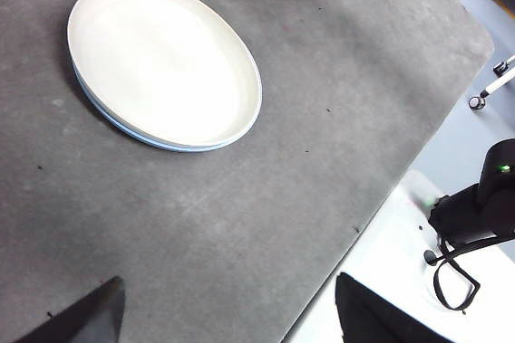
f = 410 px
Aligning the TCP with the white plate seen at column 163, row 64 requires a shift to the left.
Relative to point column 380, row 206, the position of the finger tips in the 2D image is lower.
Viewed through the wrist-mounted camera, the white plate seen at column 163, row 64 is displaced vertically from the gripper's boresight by 0.040 m up.
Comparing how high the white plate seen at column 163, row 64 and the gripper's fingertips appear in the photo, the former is higher.
